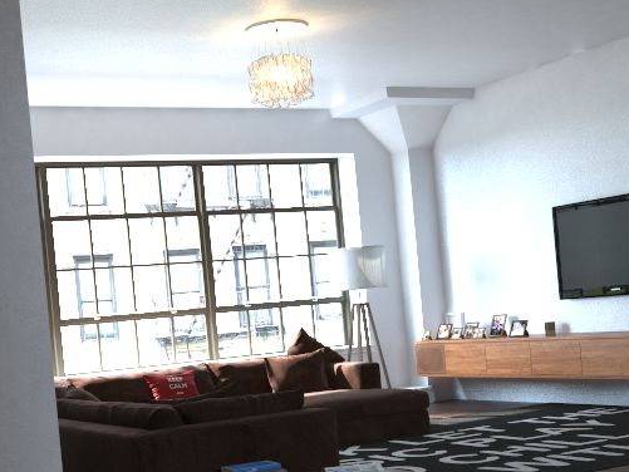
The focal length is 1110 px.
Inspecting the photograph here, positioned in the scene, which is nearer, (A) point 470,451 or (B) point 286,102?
(A) point 470,451

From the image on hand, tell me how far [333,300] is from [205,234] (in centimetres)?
158

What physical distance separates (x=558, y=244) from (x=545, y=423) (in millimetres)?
1942

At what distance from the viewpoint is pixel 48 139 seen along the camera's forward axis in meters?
9.68

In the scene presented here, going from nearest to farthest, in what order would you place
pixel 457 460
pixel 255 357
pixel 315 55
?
1. pixel 457 460
2. pixel 315 55
3. pixel 255 357

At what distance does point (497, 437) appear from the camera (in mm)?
7913

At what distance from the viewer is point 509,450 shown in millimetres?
7235

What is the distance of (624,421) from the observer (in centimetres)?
826

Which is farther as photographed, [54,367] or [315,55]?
[54,367]

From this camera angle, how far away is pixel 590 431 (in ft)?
25.7

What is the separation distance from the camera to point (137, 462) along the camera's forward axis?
15.6 ft

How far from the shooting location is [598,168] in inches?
375

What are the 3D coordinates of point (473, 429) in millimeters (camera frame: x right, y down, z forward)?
(1217, 1481, 8474)

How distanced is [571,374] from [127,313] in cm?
399

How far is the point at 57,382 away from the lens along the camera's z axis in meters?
8.59

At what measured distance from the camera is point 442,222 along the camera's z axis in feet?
37.2

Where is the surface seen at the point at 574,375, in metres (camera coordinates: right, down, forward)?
(2.13, 1.15, 9.19)

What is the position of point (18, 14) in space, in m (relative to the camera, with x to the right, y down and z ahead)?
(-0.70, -0.52, 2.65)

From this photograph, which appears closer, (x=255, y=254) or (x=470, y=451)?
(x=470, y=451)

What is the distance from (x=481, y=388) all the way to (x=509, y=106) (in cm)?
272

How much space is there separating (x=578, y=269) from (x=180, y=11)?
170 inches

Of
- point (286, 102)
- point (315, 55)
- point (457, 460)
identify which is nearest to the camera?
point (457, 460)

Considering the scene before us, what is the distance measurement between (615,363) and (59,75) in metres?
4.86
